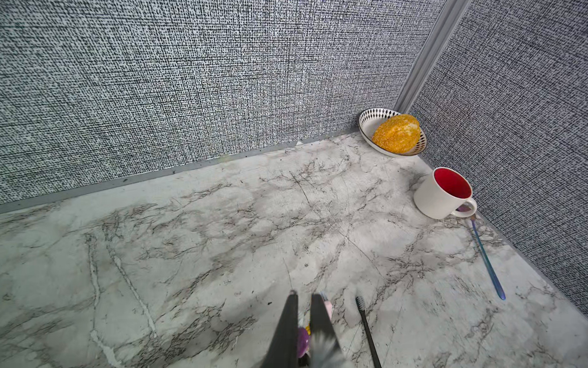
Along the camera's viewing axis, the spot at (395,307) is 34.3 centimeters out.
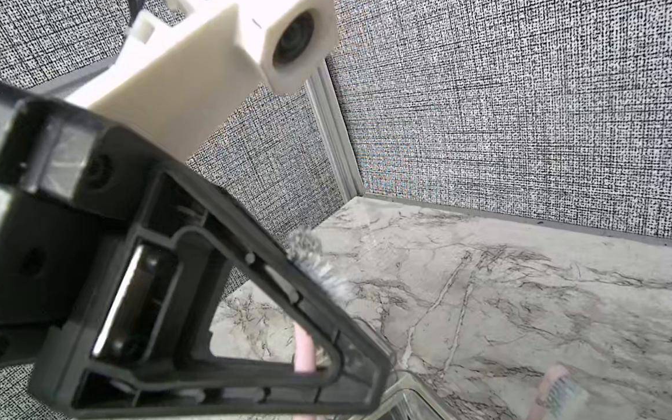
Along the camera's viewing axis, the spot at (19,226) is 7.8 centimeters out.
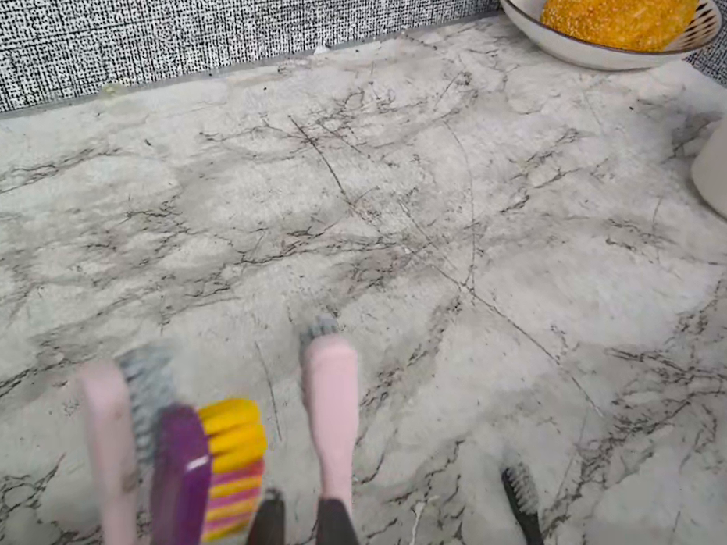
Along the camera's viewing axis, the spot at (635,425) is 29.4 centimeters out.
